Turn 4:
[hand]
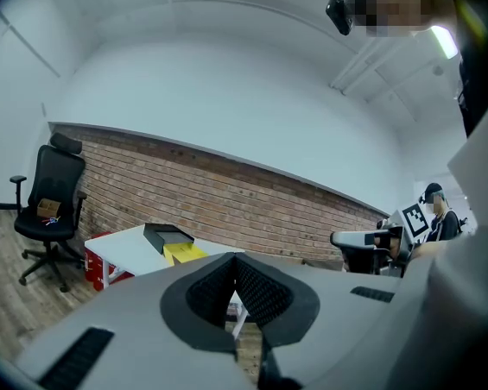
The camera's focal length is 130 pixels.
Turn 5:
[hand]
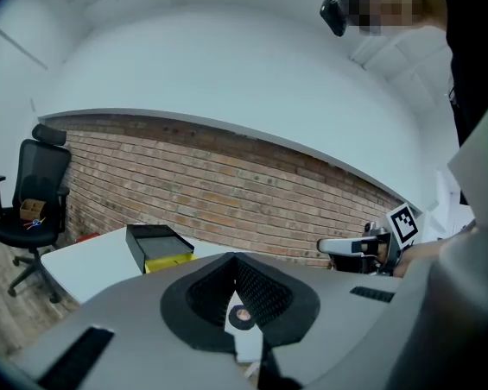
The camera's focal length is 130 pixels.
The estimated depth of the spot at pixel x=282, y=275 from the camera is 2.7 inches.
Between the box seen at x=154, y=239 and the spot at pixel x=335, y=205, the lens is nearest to the box seen at x=154, y=239.
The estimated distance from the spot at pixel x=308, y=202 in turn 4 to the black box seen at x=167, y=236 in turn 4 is 45.4 inches.
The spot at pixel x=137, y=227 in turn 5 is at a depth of 18.2 inches.
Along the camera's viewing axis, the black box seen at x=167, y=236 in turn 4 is 24.9 inches out.
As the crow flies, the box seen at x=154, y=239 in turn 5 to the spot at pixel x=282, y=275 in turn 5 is 21.9 inches.
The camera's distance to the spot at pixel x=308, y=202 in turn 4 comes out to 45.7 inches.
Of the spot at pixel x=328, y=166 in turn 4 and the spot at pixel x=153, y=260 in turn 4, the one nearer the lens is the spot at pixel x=153, y=260 in turn 4.
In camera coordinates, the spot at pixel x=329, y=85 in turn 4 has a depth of 44.7 inches.
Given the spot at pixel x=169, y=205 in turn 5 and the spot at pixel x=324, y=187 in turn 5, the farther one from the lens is the spot at pixel x=324, y=187 in turn 5.
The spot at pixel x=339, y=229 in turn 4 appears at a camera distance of 48.3 inches.
